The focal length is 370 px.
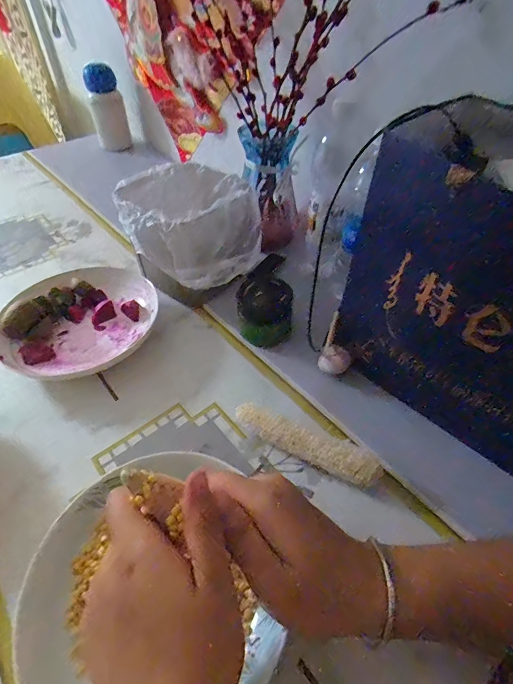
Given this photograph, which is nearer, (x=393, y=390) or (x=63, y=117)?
(x=393, y=390)

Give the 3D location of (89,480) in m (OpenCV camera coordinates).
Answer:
(-0.168, 0.139, 0.370)

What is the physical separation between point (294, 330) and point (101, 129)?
2.739 ft

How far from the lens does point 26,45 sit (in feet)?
4.34

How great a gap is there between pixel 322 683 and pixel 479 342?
0.927 ft

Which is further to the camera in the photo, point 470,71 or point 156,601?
point 470,71

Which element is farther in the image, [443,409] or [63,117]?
[63,117]

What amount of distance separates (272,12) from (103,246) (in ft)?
1.44

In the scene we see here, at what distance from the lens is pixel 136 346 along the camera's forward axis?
19.29 inches

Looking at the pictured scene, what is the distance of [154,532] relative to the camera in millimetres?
205

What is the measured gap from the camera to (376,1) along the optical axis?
428 millimetres

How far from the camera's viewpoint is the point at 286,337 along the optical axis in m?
0.48

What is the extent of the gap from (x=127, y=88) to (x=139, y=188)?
2.464ft

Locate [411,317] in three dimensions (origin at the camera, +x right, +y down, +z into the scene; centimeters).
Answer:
(14.4, -2.3, 34.2)

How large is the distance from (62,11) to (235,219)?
1052 mm

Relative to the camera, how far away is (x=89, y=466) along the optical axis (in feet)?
1.25

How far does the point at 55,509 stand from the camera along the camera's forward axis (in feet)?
1.16

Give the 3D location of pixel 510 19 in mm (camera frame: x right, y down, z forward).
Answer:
(195, -248, 284)

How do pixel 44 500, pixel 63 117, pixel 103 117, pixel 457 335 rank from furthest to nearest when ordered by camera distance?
pixel 63 117, pixel 103 117, pixel 44 500, pixel 457 335

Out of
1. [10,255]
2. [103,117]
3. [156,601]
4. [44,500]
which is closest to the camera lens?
[156,601]

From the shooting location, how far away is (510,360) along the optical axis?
0.965 feet

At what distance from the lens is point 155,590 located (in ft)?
0.61

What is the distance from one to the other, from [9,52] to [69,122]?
0.43 meters
